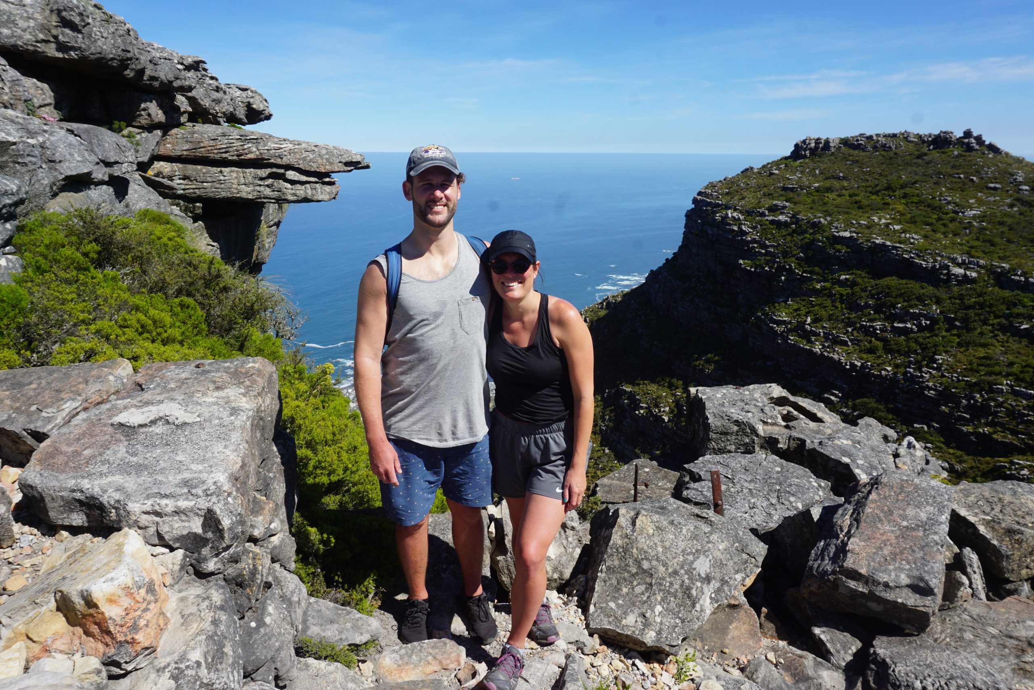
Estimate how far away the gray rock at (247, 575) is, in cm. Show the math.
Edges: (250, 543), (240, 616)
Physical span ≈ 39.8 cm
Apparent span = sqrt((250 - 240)^2 + (616 - 543)^2) = 74 px
Focal length ≈ 550 px
Distance = focal length * physical span / apparent span = 550 * 39.8 / 74 = 295.8 cm
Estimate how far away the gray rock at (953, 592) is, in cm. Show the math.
Edges: (950, 570), (950, 608)
Physical span ≈ 27.8 cm
Apparent span = 608 - 570 = 38 px
Distance = focal length * physical span / apparent span = 550 * 27.8 / 38 = 402.4 cm
